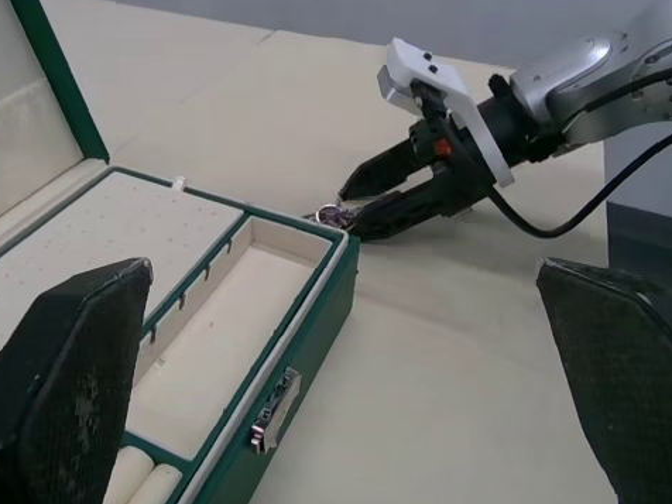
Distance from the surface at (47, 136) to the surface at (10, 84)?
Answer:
3.5 cm.
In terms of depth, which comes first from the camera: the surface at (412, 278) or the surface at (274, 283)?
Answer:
The surface at (274, 283).
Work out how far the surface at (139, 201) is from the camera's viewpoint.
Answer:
31.1 cm.
